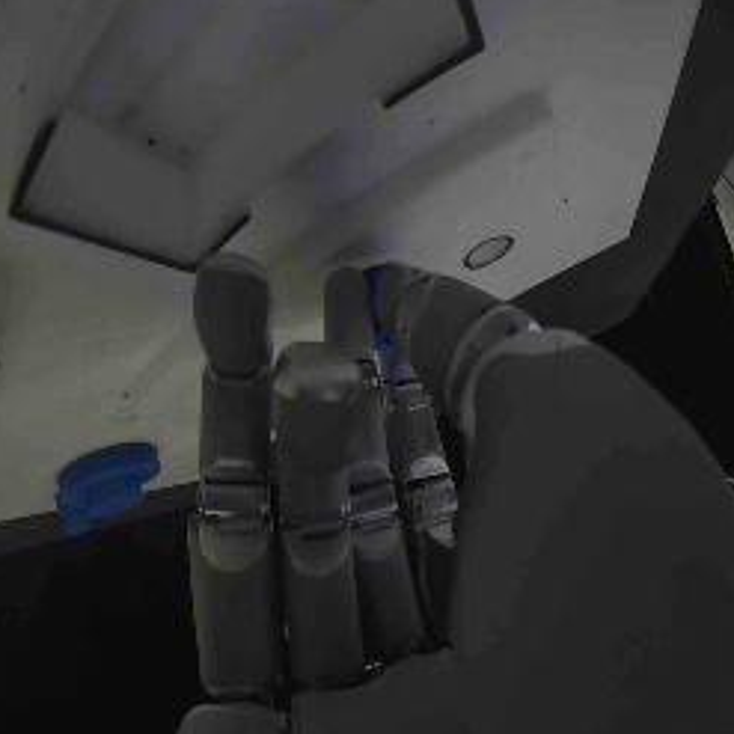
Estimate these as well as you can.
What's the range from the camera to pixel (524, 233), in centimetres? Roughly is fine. 15 cm
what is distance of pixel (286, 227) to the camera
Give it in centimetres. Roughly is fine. 11 cm
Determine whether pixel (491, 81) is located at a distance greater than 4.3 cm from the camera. yes
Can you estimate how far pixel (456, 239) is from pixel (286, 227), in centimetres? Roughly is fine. 6 cm
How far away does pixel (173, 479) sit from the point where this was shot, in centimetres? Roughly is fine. 31 cm
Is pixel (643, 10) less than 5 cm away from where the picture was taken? no
